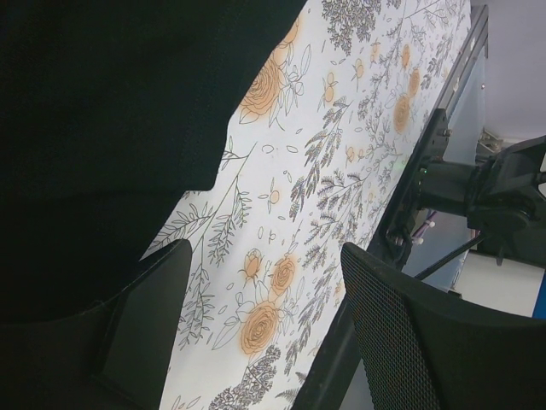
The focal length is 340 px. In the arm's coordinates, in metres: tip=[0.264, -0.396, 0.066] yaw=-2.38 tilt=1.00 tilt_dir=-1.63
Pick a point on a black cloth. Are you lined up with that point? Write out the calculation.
Black cloth: pixel (122, 91)
Going straight down, the gripper lands at: (195, 225)
Gap right in the image ~ -0.043 m
Gap up in the image ~ 0.065 m
Image right, in the arm's axes = (cos(yaw), sin(yaw)) = (cos(-2.38), sin(-2.38)) = (-0.724, -0.690)
Image up, in the arm's axes = (-sin(yaw), cos(yaw)) = (0.690, -0.724)
Move = gap right * image right + gap up * image up = -0.043 * (-0.724, -0.690) + 0.065 * (0.690, -0.724) = (0.076, -0.017) m
Target = tip + move = (0.264, -0.396) + (0.076, -0.017) = (0.340, -0.413) m
Length of the move = sqrt(0.076**2 + (-0.017)**2) = 0.078 m
Lined up (within 0.02 m)? 0.078 >= 0.02, so no
